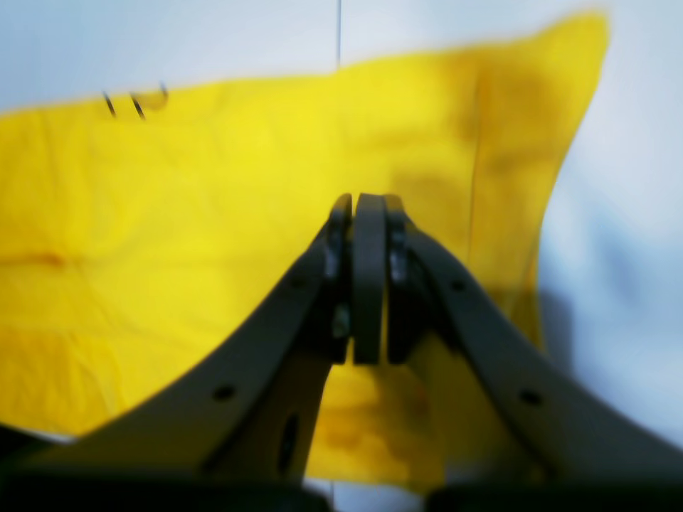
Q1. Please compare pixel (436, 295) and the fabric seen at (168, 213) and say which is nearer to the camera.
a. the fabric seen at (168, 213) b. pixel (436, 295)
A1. b

